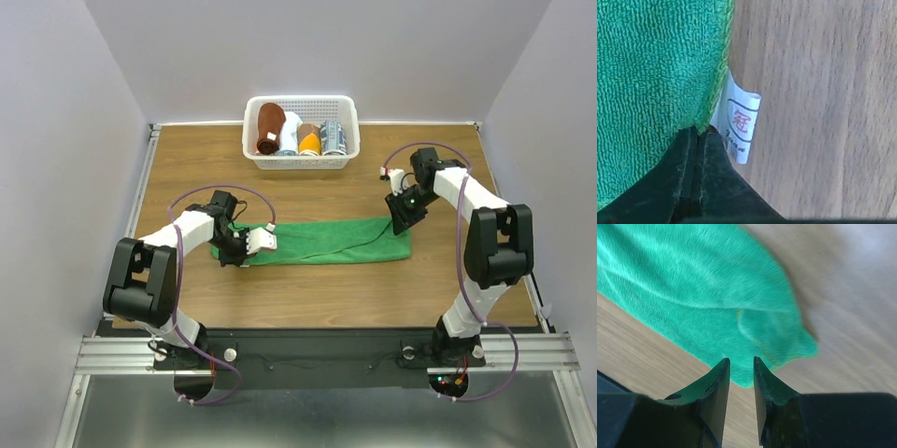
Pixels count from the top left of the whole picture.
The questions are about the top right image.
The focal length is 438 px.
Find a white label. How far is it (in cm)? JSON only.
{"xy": [741, 119], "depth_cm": 14.8}
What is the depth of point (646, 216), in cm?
7.6
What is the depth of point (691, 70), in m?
0.14
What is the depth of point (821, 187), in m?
0.16
